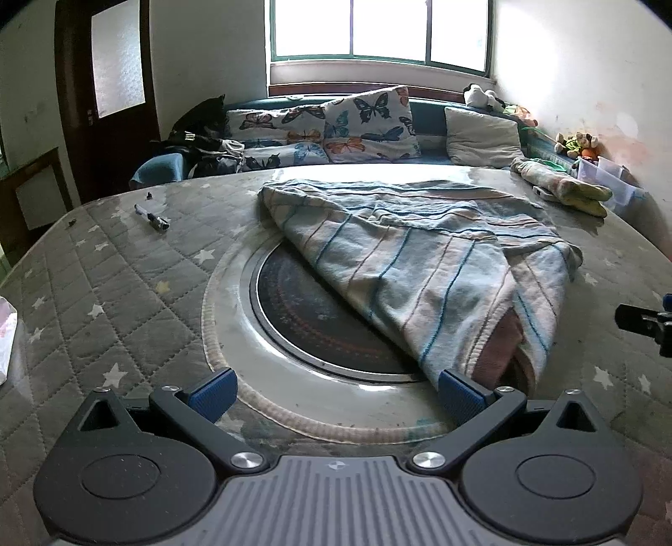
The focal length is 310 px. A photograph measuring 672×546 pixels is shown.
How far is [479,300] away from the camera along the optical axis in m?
0.201

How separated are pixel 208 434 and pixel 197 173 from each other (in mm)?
1531

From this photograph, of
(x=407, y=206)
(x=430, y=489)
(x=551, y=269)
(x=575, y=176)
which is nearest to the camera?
(x=430, y=489)

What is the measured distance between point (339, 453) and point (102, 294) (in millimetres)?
284

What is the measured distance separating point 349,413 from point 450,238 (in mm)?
200

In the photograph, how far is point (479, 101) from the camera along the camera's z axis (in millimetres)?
1771

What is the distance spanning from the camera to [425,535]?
0.042 metres

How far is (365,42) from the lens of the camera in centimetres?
203.8

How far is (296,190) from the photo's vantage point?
1.316 feet

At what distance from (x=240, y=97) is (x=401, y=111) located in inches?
40.14

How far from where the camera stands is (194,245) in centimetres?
32.5

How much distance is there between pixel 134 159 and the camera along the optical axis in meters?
1.801

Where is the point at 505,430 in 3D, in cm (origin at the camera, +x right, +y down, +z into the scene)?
(4.8, 3.9, 7.5)

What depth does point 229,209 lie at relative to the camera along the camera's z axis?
396 mm

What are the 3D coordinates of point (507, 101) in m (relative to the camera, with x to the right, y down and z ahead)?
(1.526, -1.774, 2.140)

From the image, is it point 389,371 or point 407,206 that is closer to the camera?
point 389,371

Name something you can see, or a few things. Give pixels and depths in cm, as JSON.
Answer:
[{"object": "round burner", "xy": [311, 324], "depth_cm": 24.0}, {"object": "pen", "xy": [152, 217], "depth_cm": 37.1}, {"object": "pale blue striped towel", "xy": [420, 252], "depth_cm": 28.8}]

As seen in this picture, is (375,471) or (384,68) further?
(384,68)
